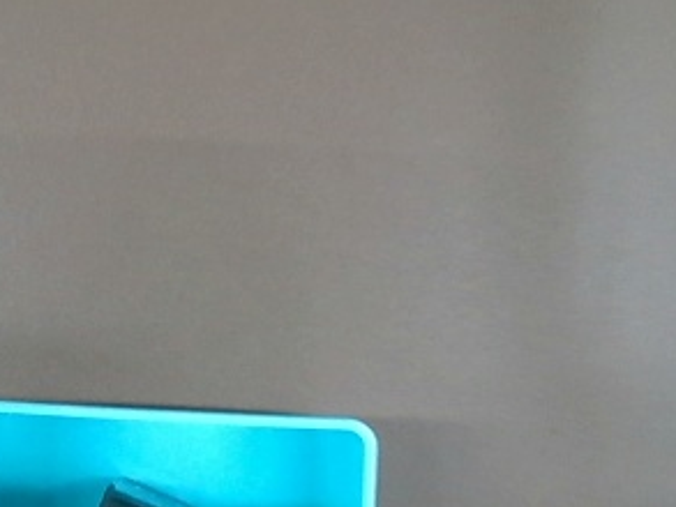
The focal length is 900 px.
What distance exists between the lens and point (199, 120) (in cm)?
35.4

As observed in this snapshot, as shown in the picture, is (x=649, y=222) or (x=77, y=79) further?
(x=649, y=222)

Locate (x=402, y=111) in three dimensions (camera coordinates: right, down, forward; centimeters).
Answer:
(2.5, -5.6, 36.4)

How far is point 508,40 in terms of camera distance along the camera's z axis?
37.0cm

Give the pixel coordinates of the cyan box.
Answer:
[151, 422]

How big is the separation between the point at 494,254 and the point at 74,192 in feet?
0.553

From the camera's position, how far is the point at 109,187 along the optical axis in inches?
13.72

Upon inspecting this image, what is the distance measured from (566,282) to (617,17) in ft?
0.356

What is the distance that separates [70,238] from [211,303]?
0.062 m

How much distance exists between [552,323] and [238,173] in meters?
0.137

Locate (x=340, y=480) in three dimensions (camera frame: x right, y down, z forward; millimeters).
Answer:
(0, 81, 320)

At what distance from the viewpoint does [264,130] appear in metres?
0.357

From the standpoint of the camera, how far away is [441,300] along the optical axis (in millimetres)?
362

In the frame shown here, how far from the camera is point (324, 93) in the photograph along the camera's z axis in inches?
14.19

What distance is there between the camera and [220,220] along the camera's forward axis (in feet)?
1.159

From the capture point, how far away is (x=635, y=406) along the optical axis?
0.370 meters
